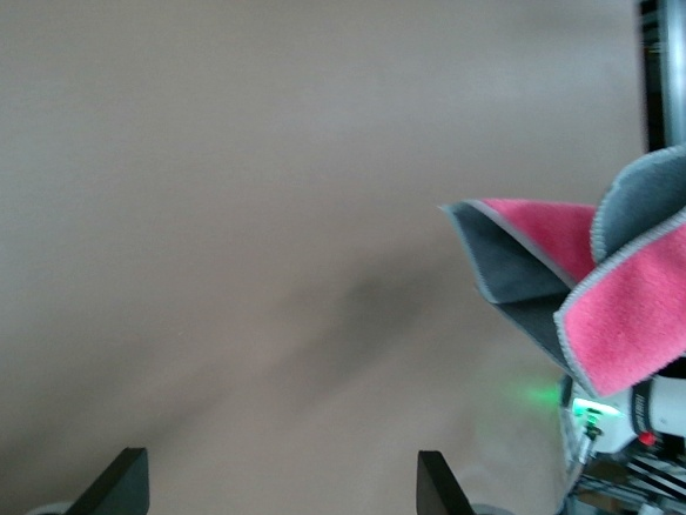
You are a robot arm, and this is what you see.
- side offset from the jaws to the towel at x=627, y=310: right: 8.0 inches
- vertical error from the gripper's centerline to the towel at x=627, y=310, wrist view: up: 1.5 inches
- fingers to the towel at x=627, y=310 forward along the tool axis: 4.6 inches
